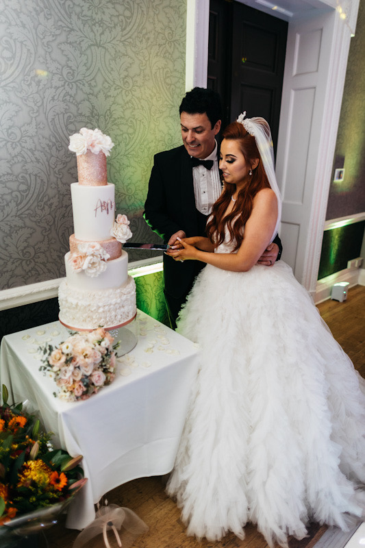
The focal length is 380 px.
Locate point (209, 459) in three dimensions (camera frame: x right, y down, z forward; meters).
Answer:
(0.12, 0.80, 1.65)

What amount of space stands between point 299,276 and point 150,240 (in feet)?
6.60

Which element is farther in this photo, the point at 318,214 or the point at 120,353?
the point at 318,214

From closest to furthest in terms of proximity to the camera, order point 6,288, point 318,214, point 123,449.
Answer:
point 123,449 < point 6,288 < point 318,214

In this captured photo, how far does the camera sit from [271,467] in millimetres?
1640

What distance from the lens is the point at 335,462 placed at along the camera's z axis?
5.47 ft

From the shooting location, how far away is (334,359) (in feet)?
6.40

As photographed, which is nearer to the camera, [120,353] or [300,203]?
[120,353]

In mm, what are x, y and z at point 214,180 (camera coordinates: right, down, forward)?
(189, -549, 2230)

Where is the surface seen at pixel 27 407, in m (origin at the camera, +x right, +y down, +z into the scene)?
(-0.72, 0.62, 1.77)

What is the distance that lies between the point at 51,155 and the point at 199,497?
178 centimetres

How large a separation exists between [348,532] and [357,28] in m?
4.18

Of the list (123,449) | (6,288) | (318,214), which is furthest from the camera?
(318,214)

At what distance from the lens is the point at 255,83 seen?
3.26 meters

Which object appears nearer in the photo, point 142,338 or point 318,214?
point 142,338

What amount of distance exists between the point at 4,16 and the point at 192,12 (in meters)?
1.11

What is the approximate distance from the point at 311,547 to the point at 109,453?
0.99 m

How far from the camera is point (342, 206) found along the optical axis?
4.31 m

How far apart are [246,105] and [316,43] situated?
91 centimetres

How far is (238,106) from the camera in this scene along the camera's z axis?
3.14 metres

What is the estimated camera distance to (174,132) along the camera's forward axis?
97.3 inches

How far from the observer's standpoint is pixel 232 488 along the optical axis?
63.3 inches

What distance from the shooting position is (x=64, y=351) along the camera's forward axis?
4.67 feet
